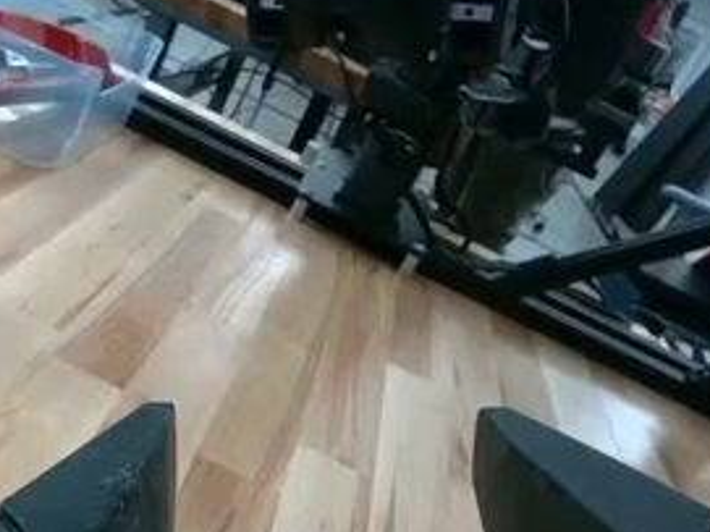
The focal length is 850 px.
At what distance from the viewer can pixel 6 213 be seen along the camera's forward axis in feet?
1.638

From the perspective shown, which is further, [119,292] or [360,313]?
[360,313]

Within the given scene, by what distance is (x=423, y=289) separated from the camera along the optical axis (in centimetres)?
74.5

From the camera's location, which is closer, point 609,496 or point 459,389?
point 609,496

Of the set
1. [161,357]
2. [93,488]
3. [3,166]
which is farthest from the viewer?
[3,166]

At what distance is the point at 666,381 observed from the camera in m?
0.801

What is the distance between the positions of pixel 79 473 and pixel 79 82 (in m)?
0.521

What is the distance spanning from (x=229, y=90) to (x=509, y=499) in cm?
274.4

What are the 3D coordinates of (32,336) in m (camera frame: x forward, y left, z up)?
(0.402, 0.159, -0.035)

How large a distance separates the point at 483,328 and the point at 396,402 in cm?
21.5

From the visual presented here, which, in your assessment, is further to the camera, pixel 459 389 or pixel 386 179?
pixel 386 179

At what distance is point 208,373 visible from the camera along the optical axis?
0.451m

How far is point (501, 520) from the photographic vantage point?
0.099 m

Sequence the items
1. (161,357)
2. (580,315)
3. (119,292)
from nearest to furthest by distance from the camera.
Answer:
(161,357) < (119,292) < (580,315)

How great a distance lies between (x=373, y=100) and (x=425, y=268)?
0.158m

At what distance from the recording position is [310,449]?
1.428ft

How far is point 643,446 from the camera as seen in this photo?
660 mm

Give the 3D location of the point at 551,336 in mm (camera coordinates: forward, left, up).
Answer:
(795, -175, -65)

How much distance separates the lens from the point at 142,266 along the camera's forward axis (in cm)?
52.7

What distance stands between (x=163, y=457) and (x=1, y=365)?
1.041ft

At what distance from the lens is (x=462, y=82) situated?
27.68 inches

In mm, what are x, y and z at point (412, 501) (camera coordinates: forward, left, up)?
(438, -29, -122)

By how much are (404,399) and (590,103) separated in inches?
12.64
